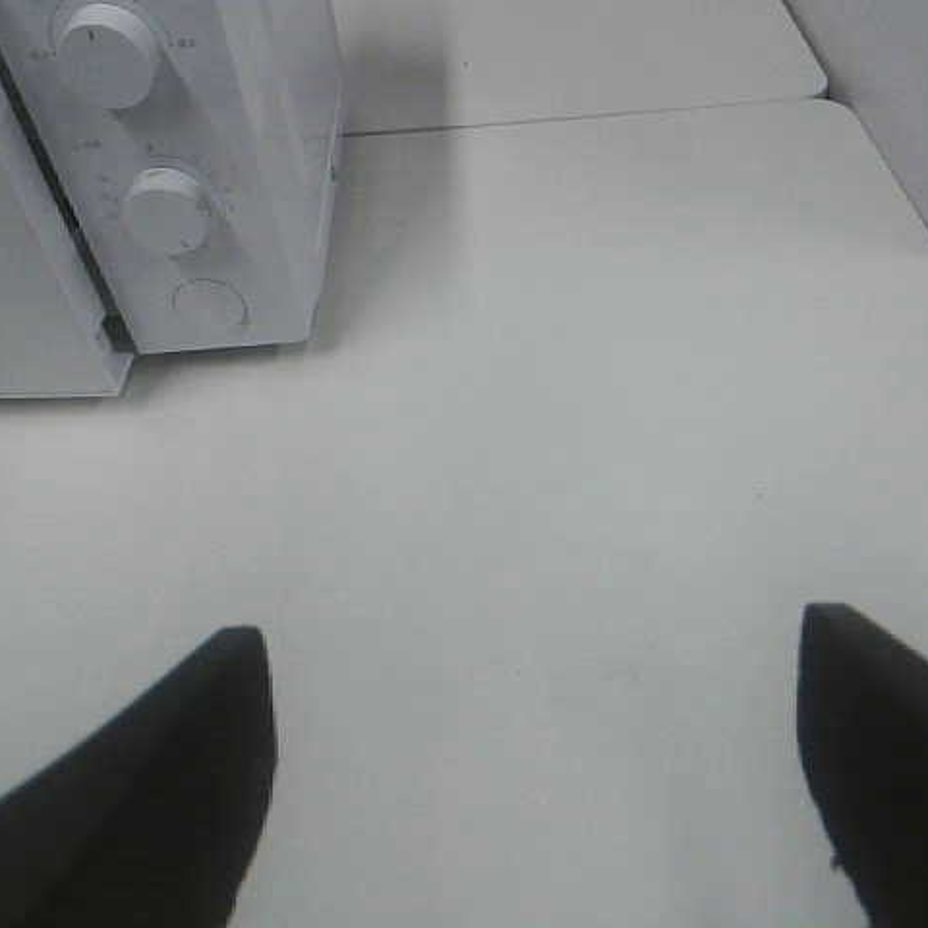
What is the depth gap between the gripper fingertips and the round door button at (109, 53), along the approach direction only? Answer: 31.0 cm more.
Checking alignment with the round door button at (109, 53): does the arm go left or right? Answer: Hmm, left.
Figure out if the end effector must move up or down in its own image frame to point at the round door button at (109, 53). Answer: It's up.
